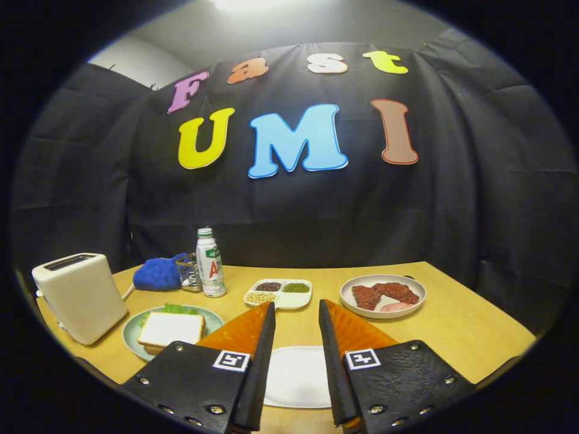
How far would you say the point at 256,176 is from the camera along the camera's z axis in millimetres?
693

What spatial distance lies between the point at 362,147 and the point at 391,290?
0.51 meters

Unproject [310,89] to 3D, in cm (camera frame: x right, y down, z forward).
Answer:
(7.4, -59.0, 63.3)

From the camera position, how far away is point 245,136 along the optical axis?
707 millimetres

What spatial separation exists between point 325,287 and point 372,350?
1.547ft

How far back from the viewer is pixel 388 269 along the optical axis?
1.903 feet

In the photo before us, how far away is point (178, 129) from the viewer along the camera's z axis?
0.80 m

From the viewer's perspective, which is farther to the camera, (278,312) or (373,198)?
(373,198)

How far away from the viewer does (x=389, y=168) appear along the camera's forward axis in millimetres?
586

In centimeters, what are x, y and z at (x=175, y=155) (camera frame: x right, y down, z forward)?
(-55.4, -34.3, 79.9)

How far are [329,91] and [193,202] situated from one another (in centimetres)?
75.8

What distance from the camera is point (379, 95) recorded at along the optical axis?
1.859 feet

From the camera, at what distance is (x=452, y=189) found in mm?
505

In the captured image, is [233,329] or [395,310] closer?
[233,329]

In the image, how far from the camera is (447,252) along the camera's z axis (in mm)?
522

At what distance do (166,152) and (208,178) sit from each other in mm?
353

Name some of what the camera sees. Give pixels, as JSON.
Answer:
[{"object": "toaster", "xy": [81, 296]}, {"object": "green plate", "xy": [134, 336]}, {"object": "white tray", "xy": [297, 377]}]
